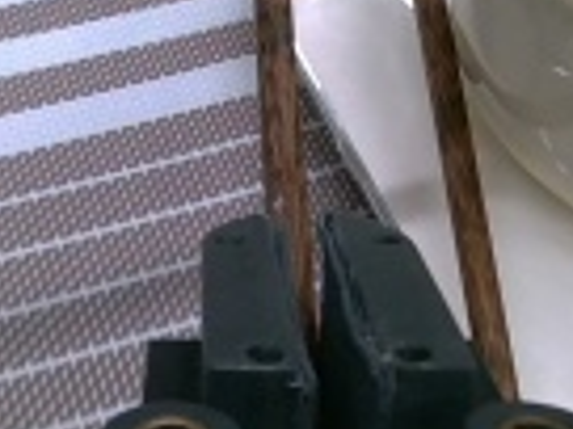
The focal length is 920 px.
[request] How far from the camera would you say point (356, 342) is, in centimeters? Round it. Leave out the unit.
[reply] 8
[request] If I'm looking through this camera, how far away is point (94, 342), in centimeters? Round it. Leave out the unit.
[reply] 17
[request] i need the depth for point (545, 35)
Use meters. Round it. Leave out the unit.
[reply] 0.14
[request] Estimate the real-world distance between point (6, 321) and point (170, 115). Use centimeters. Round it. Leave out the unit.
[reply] 6
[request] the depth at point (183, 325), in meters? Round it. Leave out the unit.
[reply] 0.17
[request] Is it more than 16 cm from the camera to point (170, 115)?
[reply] Yes.
